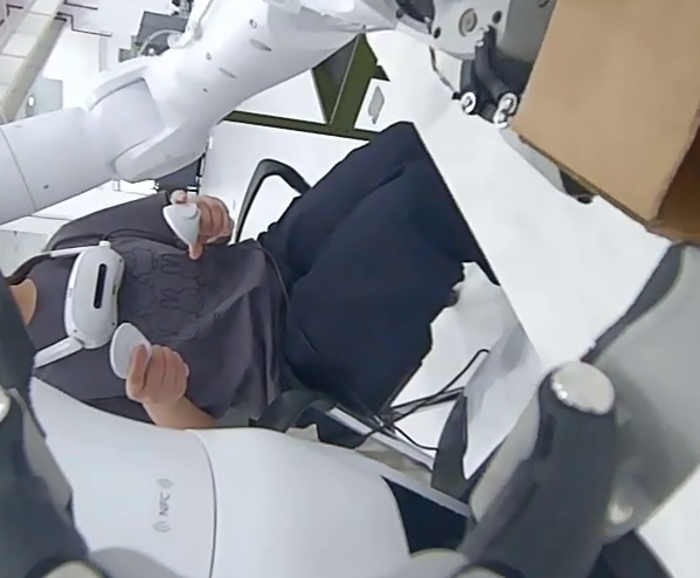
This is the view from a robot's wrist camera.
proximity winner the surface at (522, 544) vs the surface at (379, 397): the surface at (522, 544)
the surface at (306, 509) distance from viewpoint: 0.456 meters
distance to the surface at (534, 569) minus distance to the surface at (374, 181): -0.750 meters
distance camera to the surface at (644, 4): 0.166 meters
